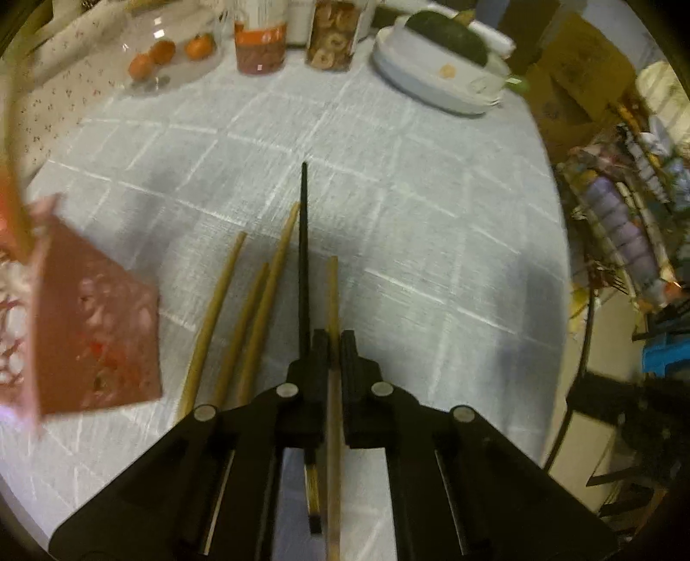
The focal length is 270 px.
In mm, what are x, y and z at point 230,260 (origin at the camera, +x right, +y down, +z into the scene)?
(-63, -8, 155)

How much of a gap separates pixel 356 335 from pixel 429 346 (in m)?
0.048

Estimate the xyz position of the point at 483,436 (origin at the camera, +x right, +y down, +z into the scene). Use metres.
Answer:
(0.038, 0.042, 0.050)

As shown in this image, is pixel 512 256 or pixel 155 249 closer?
pixel 155 249

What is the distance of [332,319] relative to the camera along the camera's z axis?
0.490 ft

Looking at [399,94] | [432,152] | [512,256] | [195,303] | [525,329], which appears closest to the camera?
[195,303]

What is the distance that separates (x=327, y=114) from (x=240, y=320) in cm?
19.0

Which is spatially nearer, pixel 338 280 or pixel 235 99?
pixel 338 280

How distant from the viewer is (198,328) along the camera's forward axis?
0.139 metres

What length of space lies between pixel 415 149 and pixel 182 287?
0.705 feet

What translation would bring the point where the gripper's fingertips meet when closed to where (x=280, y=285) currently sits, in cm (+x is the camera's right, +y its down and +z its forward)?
(-3.1, -2.8, 2.4)

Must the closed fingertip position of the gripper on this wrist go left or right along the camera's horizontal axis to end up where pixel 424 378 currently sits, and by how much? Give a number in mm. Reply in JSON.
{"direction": "right", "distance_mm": 56}

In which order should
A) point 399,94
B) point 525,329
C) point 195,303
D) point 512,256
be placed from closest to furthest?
point 195,303, point 525,329, point 512,256, point 399,94

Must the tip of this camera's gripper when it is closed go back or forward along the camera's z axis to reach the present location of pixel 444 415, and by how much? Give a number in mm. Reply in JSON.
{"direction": "back", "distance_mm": 66}

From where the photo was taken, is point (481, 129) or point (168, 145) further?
point (481, 129)

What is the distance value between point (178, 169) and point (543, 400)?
0.353m

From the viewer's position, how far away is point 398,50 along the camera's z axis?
0.665ft

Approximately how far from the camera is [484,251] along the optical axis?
18.5 centimetres

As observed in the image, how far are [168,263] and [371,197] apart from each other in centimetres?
14.7

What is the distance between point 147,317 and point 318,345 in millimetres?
99

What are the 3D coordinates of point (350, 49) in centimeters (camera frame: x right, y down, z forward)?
(1.9, -24.8, 21.8)

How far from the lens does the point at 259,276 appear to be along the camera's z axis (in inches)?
6.06

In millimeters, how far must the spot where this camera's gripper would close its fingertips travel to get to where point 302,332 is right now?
22

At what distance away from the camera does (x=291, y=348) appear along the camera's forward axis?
143mm

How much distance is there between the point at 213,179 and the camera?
0.172 m

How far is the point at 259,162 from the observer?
0.182 m

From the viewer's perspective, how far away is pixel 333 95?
22.3 centimetres
